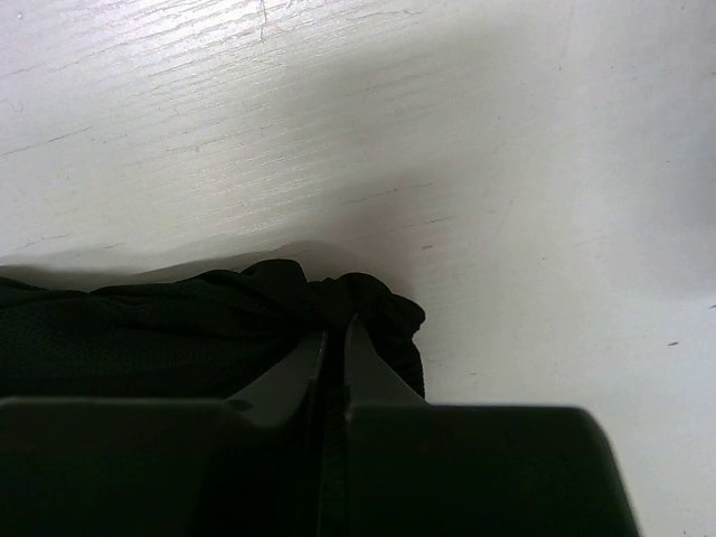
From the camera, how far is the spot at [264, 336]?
Its depth is about 6.0 inches.
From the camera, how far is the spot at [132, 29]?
Its depth is about 4.7 inches.
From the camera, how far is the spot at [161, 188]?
Its depth is about 5.5 inches.
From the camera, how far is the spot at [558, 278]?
Its depth is about 6.6 inches.
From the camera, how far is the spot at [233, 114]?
Its depth is about 5.2 inches.
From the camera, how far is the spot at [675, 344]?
Its depth is about 7.4 inches.
